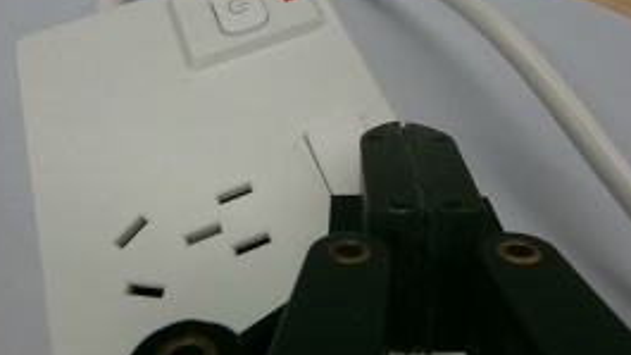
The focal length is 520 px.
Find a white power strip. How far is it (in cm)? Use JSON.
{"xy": [203, 101], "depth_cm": 12.7}
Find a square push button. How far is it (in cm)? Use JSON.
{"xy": [239, 10], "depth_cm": 13.9}
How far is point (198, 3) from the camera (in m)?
0.142
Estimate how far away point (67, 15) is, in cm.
17.9
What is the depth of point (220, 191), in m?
0.115
